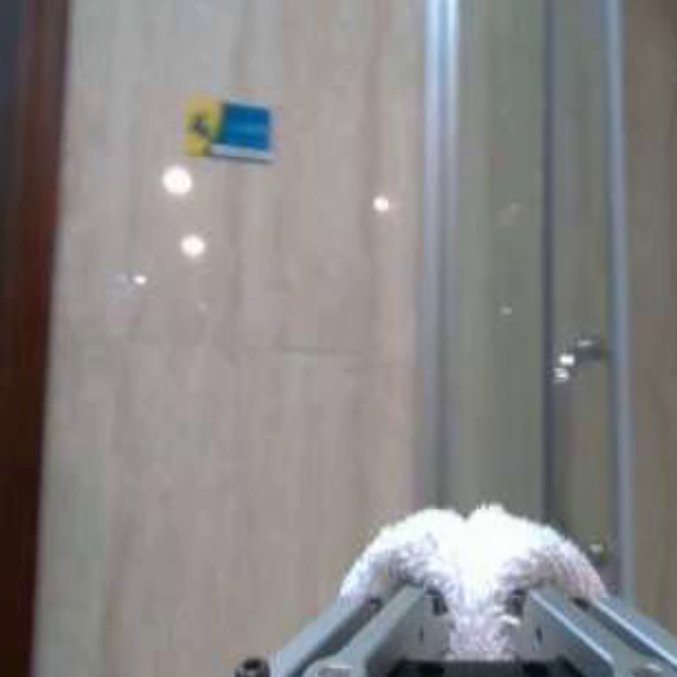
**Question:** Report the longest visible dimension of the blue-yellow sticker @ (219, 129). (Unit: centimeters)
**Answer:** Around 11.8 centimeters

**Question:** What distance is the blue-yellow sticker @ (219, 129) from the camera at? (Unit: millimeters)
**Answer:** Around 1050 millimeters

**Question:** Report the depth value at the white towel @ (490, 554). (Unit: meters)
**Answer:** Around 0.183 meters

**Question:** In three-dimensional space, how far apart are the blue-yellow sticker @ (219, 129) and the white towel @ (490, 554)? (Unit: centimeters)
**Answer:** Around 96.5 centimeters

